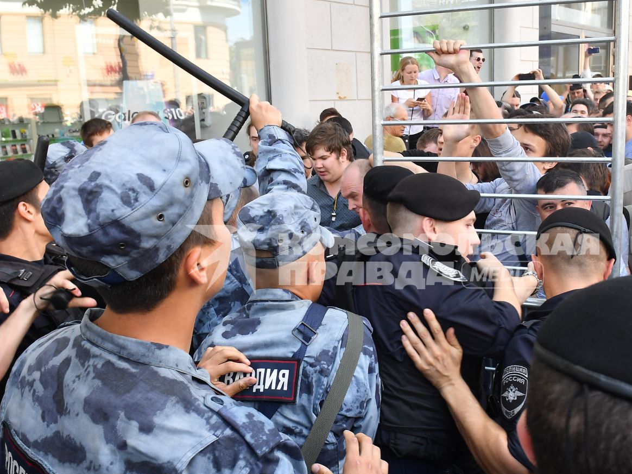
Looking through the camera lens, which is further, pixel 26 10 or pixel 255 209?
pixel 26 10

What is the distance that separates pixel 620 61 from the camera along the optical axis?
8.90ft

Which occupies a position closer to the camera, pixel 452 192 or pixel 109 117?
pixel 452 192

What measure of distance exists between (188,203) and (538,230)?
1465 mm

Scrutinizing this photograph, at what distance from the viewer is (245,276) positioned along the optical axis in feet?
8.60

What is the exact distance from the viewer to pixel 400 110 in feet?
18.5

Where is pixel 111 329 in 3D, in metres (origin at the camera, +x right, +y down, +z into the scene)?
(-0.39, 0.18, 1.29)

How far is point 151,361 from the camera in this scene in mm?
1228

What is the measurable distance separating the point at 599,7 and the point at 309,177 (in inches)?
479

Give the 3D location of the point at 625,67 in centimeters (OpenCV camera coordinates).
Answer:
(135, -74, 273)

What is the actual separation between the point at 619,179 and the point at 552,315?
2.14 m

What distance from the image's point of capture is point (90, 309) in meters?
1.39

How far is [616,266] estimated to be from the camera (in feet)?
8.55

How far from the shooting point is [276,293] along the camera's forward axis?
2.04 meters

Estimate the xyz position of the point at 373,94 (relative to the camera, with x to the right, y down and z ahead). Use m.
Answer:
(0.32, -0.77, 3.54)

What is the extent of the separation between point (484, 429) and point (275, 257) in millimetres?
864

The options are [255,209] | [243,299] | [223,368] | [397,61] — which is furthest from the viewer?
[397,61]

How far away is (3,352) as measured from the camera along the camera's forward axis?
190cm

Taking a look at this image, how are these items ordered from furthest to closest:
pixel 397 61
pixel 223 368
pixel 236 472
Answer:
pixel 397 61 > pixel 223 368 > pixel 236 472

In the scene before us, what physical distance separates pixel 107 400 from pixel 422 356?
1.20 m

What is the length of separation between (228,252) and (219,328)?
657mm

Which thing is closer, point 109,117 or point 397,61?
point 109,117

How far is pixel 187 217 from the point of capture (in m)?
1.26
